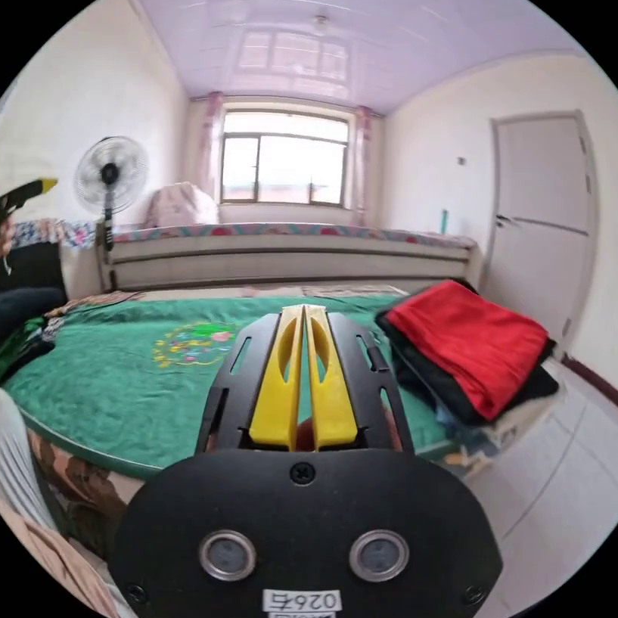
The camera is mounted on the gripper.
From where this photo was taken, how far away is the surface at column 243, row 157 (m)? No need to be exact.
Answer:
Roughly 3.7 metres.
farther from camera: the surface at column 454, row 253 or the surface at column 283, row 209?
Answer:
My answer is the surface at column 283, row 209.
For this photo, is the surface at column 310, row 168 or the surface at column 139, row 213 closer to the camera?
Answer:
The surface at column 139, row 213 is nearer.
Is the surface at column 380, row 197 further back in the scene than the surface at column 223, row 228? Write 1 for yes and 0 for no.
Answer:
1
